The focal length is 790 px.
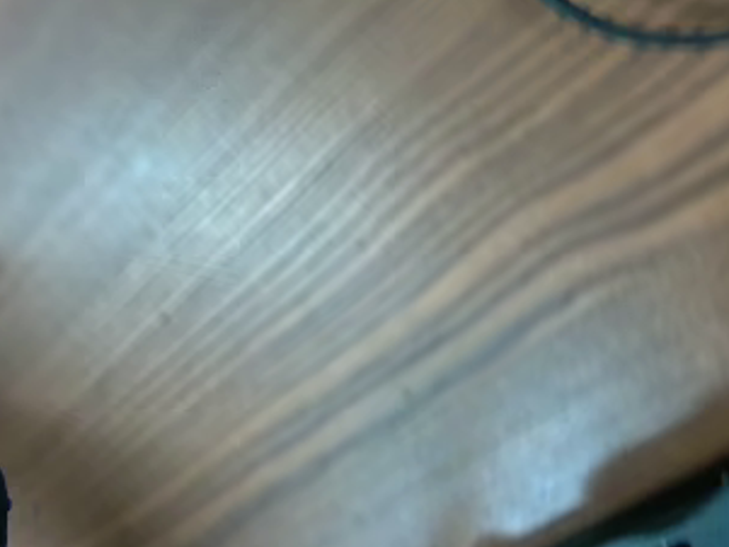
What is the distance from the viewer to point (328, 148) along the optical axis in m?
0.325

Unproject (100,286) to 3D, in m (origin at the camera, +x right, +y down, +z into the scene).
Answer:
(-0.132, 0.006, 0.400)

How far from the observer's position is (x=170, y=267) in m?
0.379

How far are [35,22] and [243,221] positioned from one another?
13.2cm

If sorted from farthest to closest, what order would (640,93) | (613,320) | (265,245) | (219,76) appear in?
(265,245) → (219,76) → (613,320) → (640,93)

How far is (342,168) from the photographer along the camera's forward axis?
1.069ft

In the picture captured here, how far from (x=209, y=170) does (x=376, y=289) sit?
91mm

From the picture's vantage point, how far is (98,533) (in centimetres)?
47.6

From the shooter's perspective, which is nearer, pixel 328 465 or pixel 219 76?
pixel 219 76

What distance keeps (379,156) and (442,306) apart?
0.069 meters

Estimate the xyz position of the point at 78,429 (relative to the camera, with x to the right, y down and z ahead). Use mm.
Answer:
(-159, 86, 447)

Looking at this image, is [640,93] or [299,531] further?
[299,531]

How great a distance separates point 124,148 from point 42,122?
0.046 meters

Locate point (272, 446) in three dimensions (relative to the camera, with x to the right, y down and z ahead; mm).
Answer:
(-45, 86, 399)

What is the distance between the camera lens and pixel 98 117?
14.20 inches

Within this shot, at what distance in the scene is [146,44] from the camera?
0.337 metres

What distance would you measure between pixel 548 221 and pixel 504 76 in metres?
0.059

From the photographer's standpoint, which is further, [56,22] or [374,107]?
[56,22]

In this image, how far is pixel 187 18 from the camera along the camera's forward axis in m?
0.324

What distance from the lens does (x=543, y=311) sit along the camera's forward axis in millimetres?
318

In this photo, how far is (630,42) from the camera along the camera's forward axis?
0.266m

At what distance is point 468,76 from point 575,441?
0.161 metres

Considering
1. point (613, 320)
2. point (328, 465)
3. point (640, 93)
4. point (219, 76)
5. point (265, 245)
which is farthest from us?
point (328, 465)
